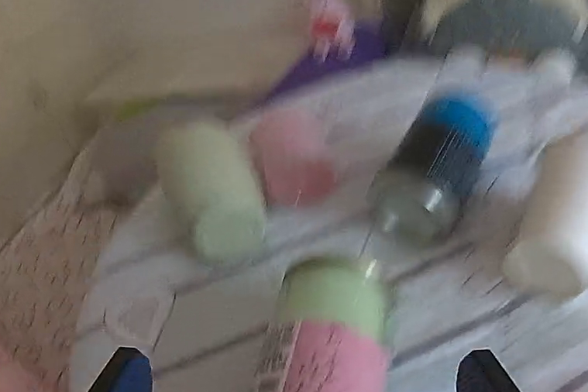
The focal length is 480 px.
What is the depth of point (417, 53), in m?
0.984
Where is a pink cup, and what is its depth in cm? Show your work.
Pixel: (287, 139)
Edges: (257, 167), (326, 145)
Size in the image = √((326 - 257)² + (167 - 145)²) = 72 px
Real size ≈ 5.8 cm
Depth = focal length · real size / size in the image = 480 · 5.8 / 72 = 38.7 cm
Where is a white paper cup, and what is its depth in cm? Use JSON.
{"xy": [583, 185], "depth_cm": 25.2}
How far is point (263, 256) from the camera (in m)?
0.361
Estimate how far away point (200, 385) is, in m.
0.287
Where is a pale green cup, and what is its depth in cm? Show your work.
Pixel: (209, 181)
Edges: (172, 207), (255, 174)
Size in the image = √((255 - 172)² + (207 - 174)²) = 89 px
Real size ≈ 6.9 cm
Depth = focal length · real size / size in the image = 480 · 6.9 / 89 = 37.2 cm
